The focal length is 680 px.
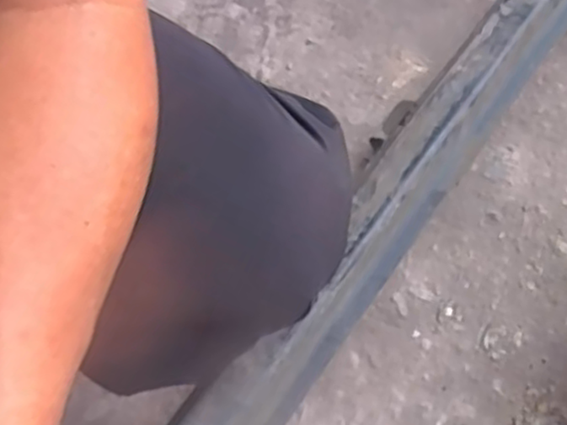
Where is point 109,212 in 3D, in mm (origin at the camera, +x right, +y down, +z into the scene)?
(-64, 0, 282)

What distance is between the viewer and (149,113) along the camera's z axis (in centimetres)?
29.1

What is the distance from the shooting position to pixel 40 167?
0.270 meters

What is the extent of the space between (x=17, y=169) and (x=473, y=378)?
371 millimetres

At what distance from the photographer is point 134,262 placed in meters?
0.343

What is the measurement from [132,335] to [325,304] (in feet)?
0.499

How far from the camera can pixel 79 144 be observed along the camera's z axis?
10.74 inches

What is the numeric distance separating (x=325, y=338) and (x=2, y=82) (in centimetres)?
27.9

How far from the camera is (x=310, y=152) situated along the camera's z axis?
0.358 metres

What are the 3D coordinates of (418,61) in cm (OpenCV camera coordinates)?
(12.7, -14.1, 61.8)

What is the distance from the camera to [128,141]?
284mm

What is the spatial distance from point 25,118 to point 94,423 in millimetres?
358

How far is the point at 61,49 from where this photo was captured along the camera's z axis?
27.3 cm

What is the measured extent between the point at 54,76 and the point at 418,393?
1.197 feet

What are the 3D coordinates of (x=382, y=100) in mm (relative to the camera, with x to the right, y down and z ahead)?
(94, -103, 620)

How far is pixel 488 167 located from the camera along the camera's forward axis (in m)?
0.570

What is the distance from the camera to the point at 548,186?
21.70 inches
